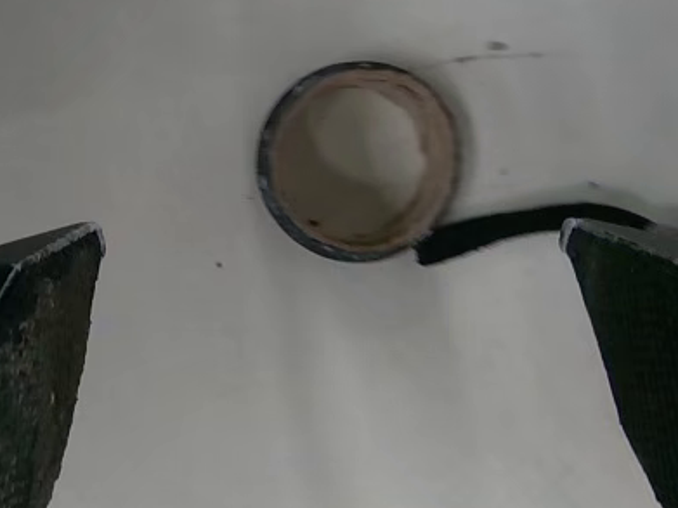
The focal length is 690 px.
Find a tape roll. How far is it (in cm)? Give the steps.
Location: (286, 175)
Endpoints: (257, 162), (458, 162)
Apparent size = 458 - 257 = 201 px
True size ≈ 4.6 cm
Depth = focal length · true size / apparent size = 690 · 4.6 / 201 = 15.8 cm
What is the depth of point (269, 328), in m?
0.154
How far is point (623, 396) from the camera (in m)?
0.086
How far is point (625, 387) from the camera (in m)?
0.086
